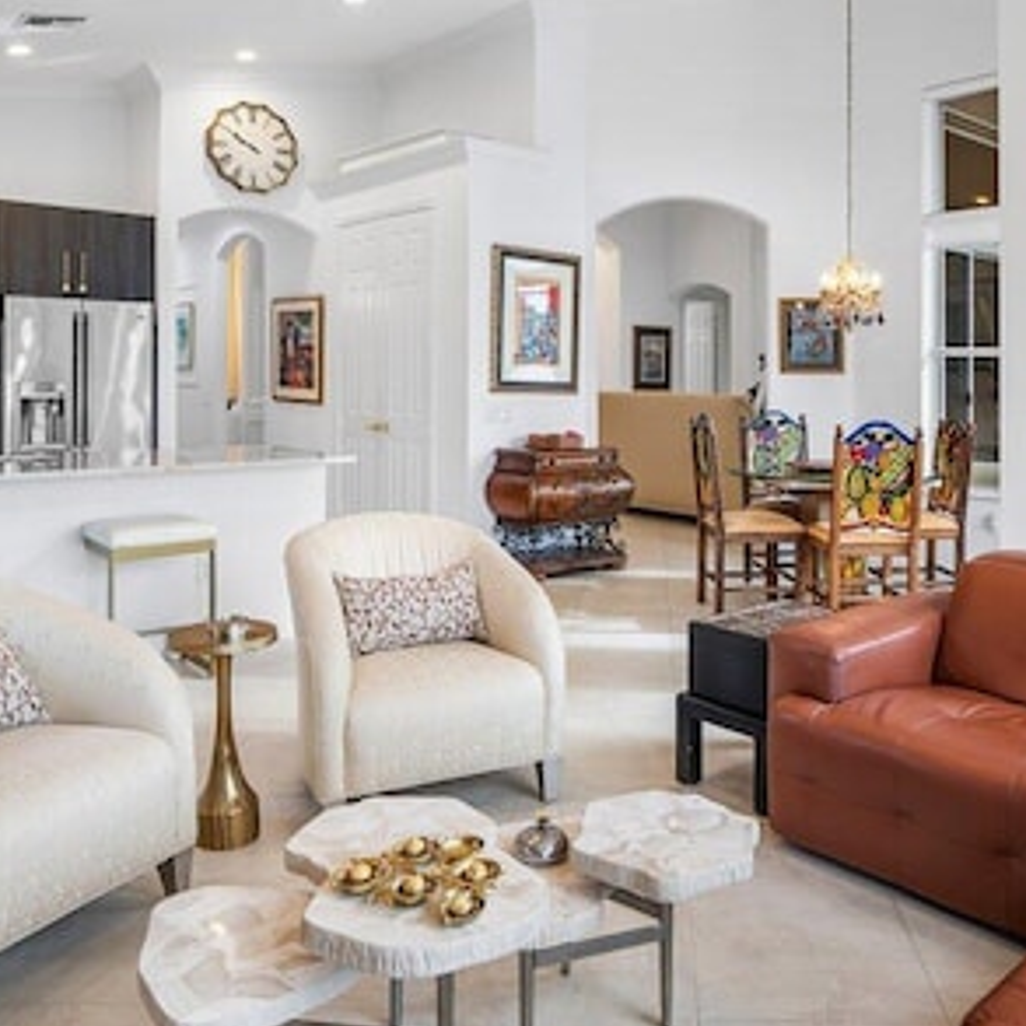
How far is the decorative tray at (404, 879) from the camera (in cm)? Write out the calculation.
Edges: (342, 863), (487, 904)
Actual span ≈ 25.4 cm
Apparent span = √((487 - 342)² + (904 - 863)²) = 151 px
Focal length ≈ 1100 px
Distance from the camera = focal length · actual span / apparent span = 1100 · 25.4 / 151 = 185.0 cm
